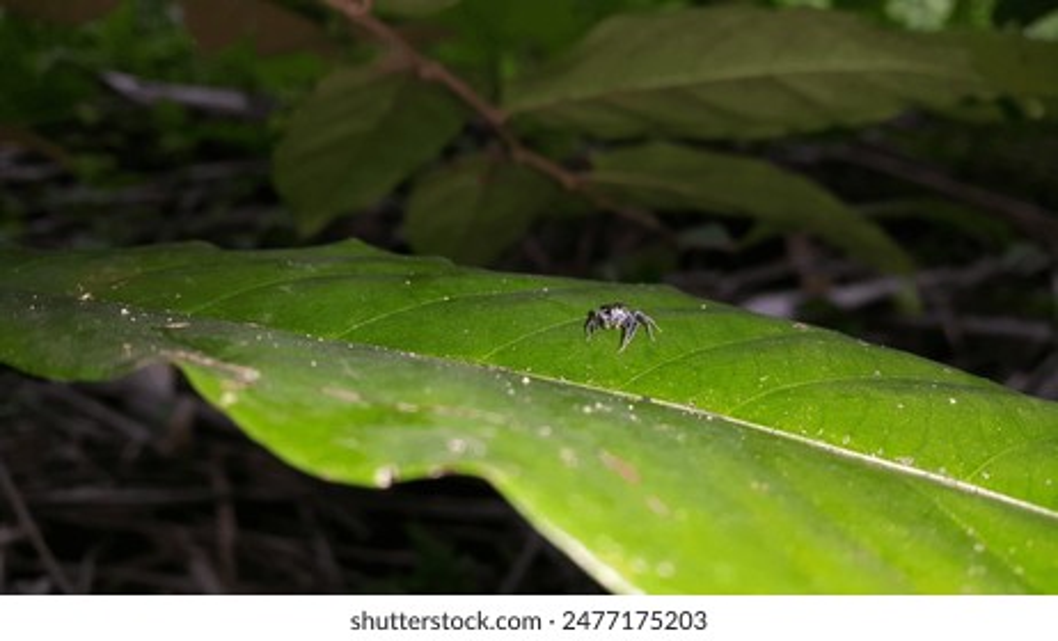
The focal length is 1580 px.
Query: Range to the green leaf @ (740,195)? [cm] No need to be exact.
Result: 25
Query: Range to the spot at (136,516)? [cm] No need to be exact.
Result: 34
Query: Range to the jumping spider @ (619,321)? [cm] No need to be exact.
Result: 17
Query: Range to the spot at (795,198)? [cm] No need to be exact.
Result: 25
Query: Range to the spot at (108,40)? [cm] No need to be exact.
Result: 30
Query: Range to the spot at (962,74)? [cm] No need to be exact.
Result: 22
